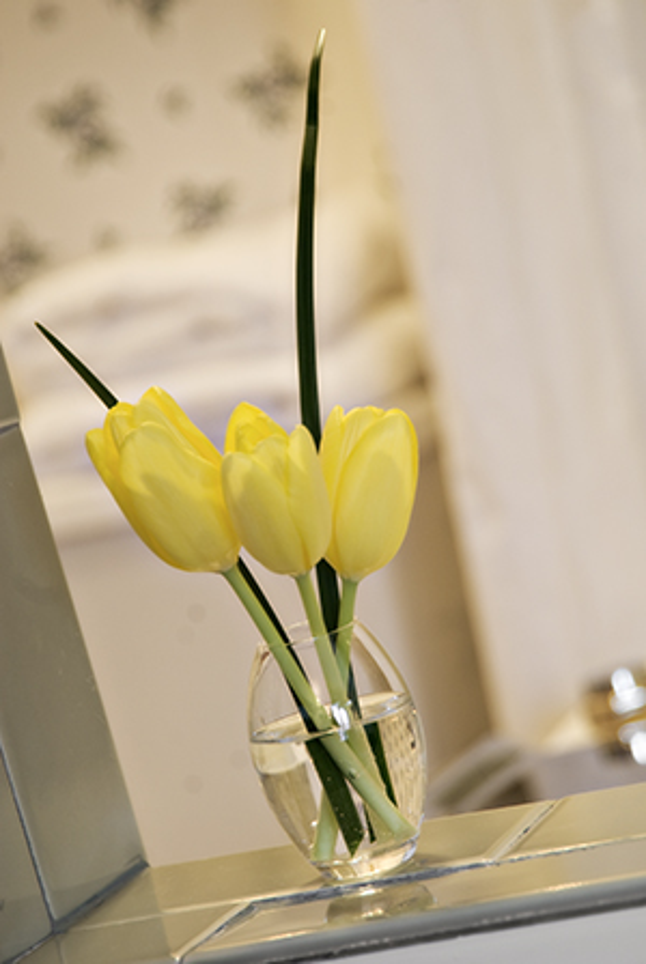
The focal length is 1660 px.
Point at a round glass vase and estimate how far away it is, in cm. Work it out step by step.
Pixel: (341, 754)
Opposite edges: (304, 627), (371, 876)
Size in pixels = √((371 - 304)² + (876 - 627)²) = 258 px
Real size ≈ 9.4 cm
Depth = focal length × real size / size in pixels = 1660 × 9.4 / 258 = 60.5 cm
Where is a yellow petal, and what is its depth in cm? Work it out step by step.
Pixel: (371, 491)
Opposite edges: (356, 579), (384, 414)
Size in pixels = √((384 - 356)² + (579 - 414)²) = 167 px
Real size ≈ 6.0 cm
Depth = focal length × real size / size in pixels = 1660 × 6.0 / 167 = 59.6 cm
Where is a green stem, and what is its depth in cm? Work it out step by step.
Pixel: (319, 713)
Opposite edges: (227, 571), (399, 835)
Size in pixels = √((399 - 227)² + (835 - 571)²) = 315 px
Real size ≈ 11.3 cm
Depth = focal length × real size / size in pixels = 1660 × 11.3 / 315 = 59.5 cm
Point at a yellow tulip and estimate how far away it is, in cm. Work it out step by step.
Pixel: (166, 483)
Opposite edges: (119, 403), (218, 571)
Size in pixels = √((218 - 119)² + (571 - 403)²) = 195 px
Real size ≈ 6.9 cm
Depth = focal length × real size / size in pixels = 1660 × 6.9 / 195 = 58.7 cm
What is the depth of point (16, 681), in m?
0.668
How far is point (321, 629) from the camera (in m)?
0.607
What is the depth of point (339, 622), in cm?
61.2
